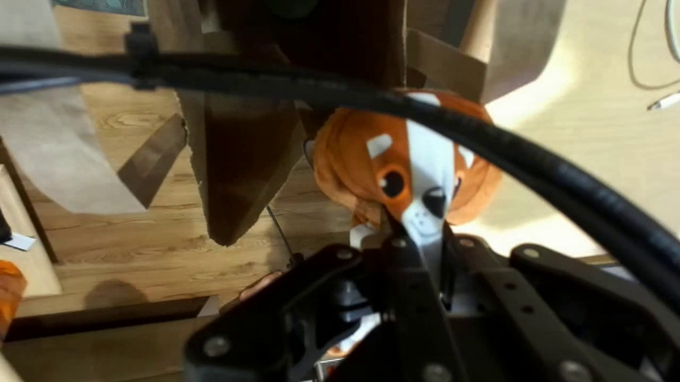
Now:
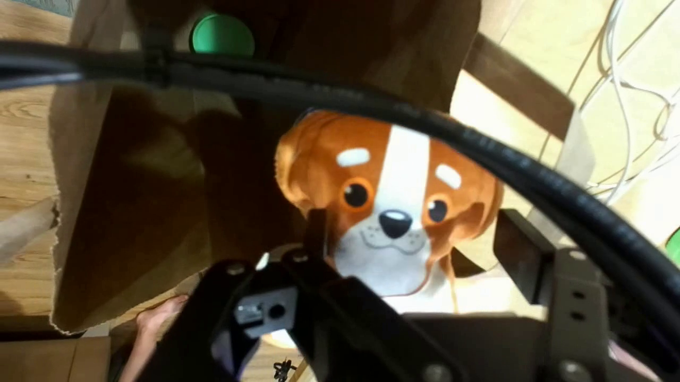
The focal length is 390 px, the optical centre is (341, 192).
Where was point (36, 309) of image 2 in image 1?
[157, 296]
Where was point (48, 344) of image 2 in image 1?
[173, 324]
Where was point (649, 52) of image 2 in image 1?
out of view
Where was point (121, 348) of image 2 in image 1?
hidden
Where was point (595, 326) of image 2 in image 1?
on the gripper
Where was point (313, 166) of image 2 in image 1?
moved
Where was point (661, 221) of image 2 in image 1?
out of view
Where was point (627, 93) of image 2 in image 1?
out of view
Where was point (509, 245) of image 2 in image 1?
moved
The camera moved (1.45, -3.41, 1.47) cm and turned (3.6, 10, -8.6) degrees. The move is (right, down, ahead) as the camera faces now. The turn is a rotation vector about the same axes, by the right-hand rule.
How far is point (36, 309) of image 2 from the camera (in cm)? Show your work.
In image 1: (157, 296)
Lens distortion: small
Without the rotation = (157, 296) rotated by (-3.6, -10, 8.6) degrees = (43, 298)
Disparity in y = 298 - 309 = -11 px
Pixels from centre = 298 - 192 = 106 px
Depth = (focal length × move down - pixels from centre × move ahead) / disparity = (390 × (-3.41) - 106 × 1.47) / (-11) = (-1329.9 - 155.82) / (-11) = -1485.72 / (-11) = 135.1 cm
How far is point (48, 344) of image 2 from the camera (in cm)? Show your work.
In image 1: (173, 324)
Lens distortion: small
Without the rotation = (173, 324) rotated by (-3.6, -10, 8.6) degrees = (57, 332)
Disparity in y = 332 - 344 = -12 px
Pixels from centre = 332 - 192 = 140 px
Depth = (focal length × move down - pixels from centre × move ahead) / disparity = (390 × (-3.41) - 140 × 1.47) / (-12) = (-1329.9 - 205.8) / (-12) = -1535.7 / (-12) = 128.0 cm
